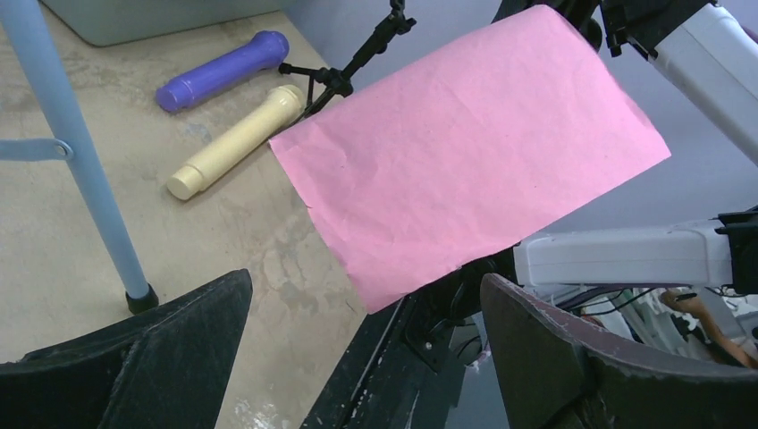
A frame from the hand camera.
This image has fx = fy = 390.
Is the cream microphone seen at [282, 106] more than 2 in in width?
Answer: No.
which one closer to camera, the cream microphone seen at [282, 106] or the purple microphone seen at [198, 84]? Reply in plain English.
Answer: Of the two, the cream microphone seen at [282, 106] and the purple microphone seen at [198, 84], the one nearest the camera is the purple microphone.
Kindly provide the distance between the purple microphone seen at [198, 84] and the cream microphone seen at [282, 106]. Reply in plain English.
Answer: Straight-line distance, the purple microphone seen at [198, 84] to the cream microphone seen at [282, 106]: 98 mm.
